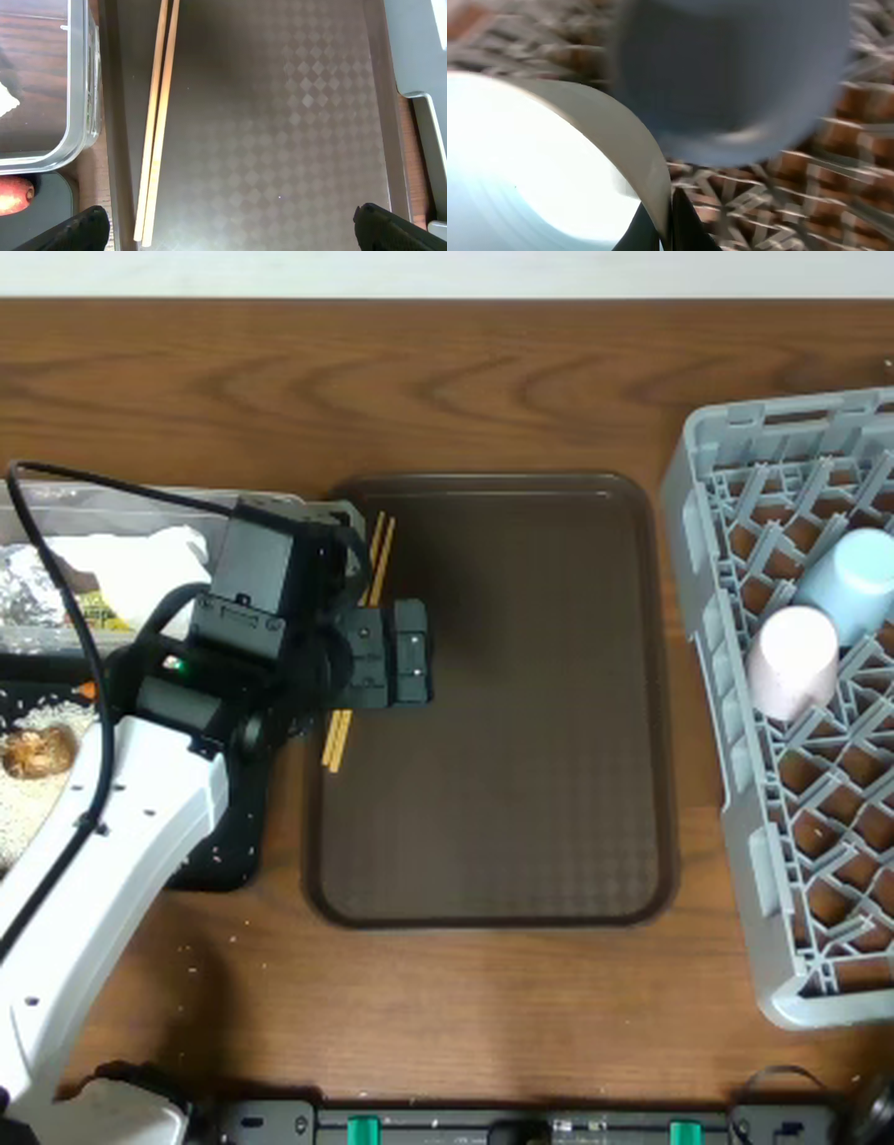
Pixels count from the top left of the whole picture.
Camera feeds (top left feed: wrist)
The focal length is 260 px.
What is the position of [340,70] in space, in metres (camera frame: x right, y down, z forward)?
(0.131, -0.062, 0.286)

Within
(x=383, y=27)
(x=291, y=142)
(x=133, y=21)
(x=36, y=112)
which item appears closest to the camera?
(x=36, y=112)

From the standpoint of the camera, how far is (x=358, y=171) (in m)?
0.28

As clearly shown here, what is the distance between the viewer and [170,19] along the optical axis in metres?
0.24

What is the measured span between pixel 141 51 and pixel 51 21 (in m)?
0.07

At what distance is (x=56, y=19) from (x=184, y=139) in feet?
0.48

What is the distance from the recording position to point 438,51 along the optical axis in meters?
0.26

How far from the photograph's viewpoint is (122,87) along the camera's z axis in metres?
0.23

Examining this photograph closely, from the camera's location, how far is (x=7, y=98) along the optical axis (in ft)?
0.66

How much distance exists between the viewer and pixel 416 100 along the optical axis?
0.30m

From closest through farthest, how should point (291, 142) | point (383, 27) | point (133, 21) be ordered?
point (133, 21)
point (291, 142)
point (383, 27)

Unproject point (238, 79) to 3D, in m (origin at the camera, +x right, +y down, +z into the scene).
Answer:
(0.015, -0.045, 0.256)

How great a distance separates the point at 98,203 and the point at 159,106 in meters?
0.10

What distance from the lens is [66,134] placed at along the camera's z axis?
0.439ft

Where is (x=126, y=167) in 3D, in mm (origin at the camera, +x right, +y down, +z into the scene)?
(-82, 36, 224)

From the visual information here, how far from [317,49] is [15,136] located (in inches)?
11.45

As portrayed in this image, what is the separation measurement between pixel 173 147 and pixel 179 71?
0.233ft

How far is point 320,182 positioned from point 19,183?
26.0 cm

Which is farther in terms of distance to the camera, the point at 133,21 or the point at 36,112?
the point at 133,21

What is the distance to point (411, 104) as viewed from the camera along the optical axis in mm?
308

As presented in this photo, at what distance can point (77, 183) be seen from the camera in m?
0.22

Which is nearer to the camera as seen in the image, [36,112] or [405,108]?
[36,112]

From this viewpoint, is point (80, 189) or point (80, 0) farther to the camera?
point (80, 189)
